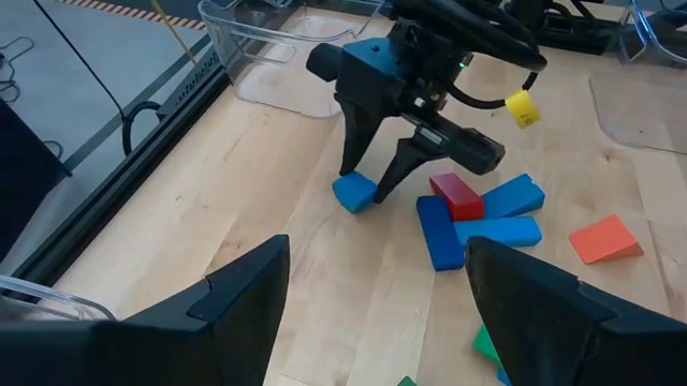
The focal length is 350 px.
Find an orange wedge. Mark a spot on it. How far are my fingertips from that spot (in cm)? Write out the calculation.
Where the fingertips would meet: at (378, 257), depth ≈ 11.0 cm
Orange wedge: at (604, 238), depth ≈ 30.0 cm
Forward = object depth − fingertip depth = 30.0 − 11.0 = 19.0 cm
Right of the fingertips ≈ 21.5 cm
Down from the fingertips ≈ 1.7 cm
Total distance = √(forward² + right² + down²) = √(19.0² + 21.5² + 1.7²) = 28.7 cm
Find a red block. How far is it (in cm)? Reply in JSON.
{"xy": [456, 197], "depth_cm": 32.2}
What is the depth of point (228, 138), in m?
0.396
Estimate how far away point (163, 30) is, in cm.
232.8
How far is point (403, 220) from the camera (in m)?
0.331
